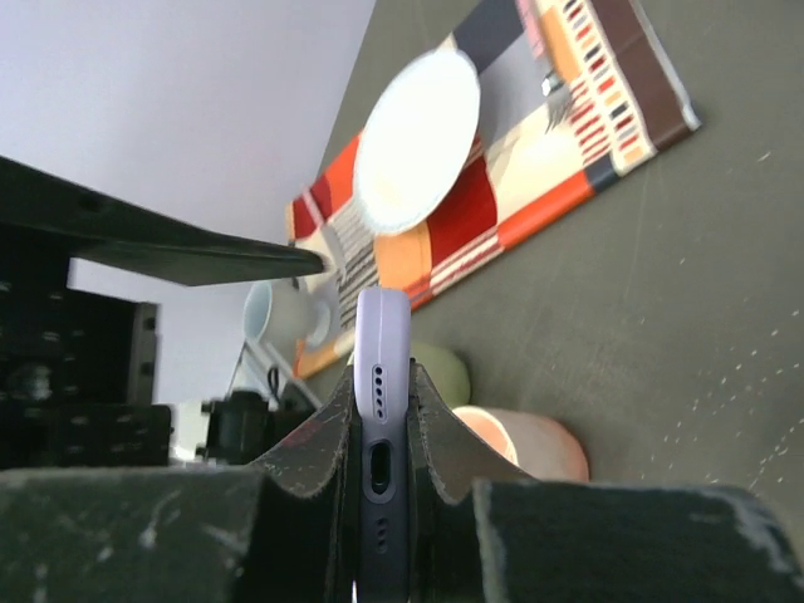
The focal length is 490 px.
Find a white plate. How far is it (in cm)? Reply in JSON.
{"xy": [415, 147], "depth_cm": 57.1}
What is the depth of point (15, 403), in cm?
16.7
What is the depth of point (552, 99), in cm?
44.2
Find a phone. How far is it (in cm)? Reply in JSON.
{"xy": [383, 308], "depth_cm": 10.9}
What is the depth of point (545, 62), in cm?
45.3
